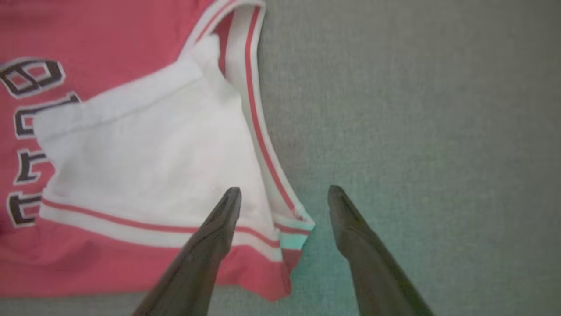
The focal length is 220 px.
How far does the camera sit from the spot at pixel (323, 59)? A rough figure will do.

From the viewpoint of this photo, the spot at pixel (323, 59) is 15cm away.

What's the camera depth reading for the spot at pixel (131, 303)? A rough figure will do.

Along the camera's viewing axis, the spot at pixel (131, 303) is 14cm out.

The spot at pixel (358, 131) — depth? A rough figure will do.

From the viewpoint of this photo, the spot at pixel (358, 131) is 14cm away.

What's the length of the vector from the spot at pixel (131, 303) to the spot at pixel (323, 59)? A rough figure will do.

The distance separating the spot at pixel (131, 303) and the spot at pixel (323, 59) is roughly 21cm.

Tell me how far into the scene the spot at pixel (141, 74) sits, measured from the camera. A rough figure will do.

The distance between the lens and the spot at pixel (141, 74) is 14cm.

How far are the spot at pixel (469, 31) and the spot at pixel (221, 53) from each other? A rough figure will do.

The direct distance between the spot at pixel (469, 31) and the spot at pixel (221, 53) works out to 18cm.

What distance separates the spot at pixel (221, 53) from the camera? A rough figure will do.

In camera coordinates, the spot at pixel (221, 53) has a depth of 14cm.

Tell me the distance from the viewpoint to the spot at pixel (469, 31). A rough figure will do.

The spot at pixel (469, 31) sits 15cm from the camera.

